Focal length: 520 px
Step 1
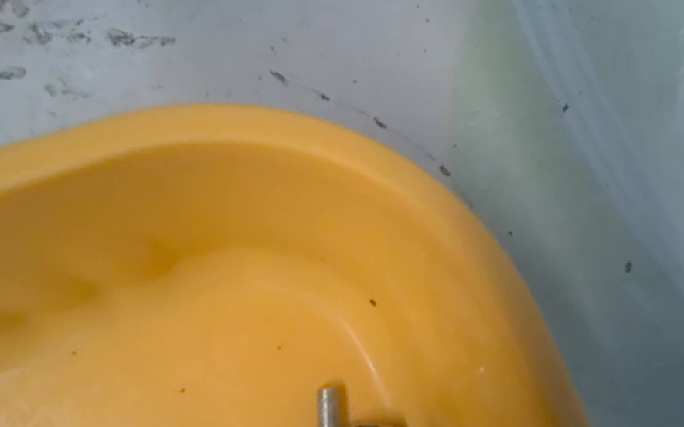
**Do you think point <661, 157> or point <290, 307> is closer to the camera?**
point <290, 307>

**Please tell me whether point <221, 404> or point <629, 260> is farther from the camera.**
point <629, 260>

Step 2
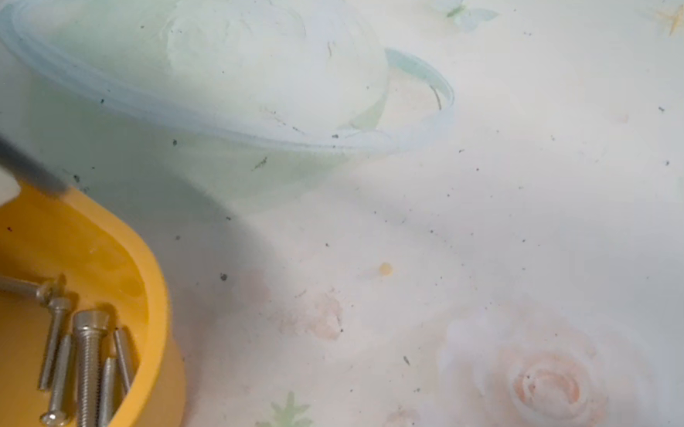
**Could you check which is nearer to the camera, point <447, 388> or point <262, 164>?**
point <447, 388>

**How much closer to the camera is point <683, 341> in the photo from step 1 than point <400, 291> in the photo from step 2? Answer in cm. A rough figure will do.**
8

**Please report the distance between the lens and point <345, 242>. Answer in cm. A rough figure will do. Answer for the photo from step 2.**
25

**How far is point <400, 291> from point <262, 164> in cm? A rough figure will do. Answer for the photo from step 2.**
10

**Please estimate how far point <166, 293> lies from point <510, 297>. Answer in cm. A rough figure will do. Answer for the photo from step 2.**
15

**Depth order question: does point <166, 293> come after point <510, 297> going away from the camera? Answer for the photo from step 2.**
no

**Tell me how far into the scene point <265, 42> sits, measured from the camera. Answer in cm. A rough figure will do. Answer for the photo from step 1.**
15

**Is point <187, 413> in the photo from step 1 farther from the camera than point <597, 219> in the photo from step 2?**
no

